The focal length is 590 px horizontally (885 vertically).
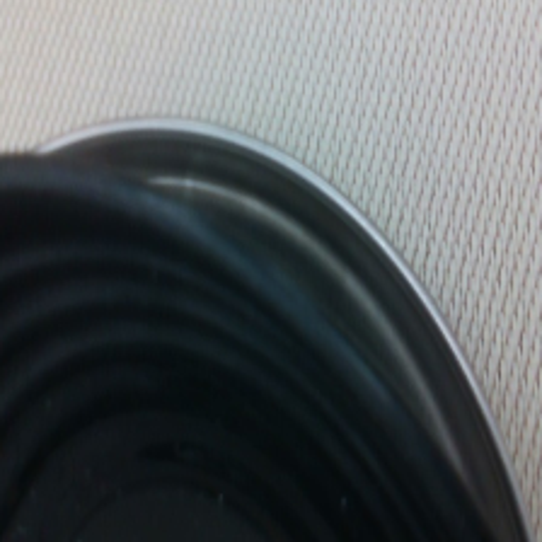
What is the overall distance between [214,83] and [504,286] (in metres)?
0.07

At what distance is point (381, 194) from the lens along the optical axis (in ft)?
0.45

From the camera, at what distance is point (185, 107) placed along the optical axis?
14.8cm

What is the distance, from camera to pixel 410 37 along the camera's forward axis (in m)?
0.14

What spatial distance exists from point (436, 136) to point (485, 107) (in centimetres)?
1.1

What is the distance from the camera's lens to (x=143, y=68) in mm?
152

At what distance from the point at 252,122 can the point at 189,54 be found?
0.068 feet

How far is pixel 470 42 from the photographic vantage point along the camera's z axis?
0.457 ft

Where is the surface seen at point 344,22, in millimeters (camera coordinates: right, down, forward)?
(16, -40, 145)

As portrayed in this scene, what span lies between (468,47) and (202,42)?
0.211 feet

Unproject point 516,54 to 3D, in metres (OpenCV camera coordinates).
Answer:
(0.054, -0.033, 0.137)

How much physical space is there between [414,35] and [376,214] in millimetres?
31

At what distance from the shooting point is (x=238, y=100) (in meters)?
0.15

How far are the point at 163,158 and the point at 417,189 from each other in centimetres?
5.8

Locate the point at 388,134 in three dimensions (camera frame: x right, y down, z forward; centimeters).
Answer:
(2.6, -2.2, 14.0)

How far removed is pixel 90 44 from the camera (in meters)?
0.15

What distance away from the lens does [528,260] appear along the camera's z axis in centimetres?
13.1

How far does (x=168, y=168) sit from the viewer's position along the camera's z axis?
134mm
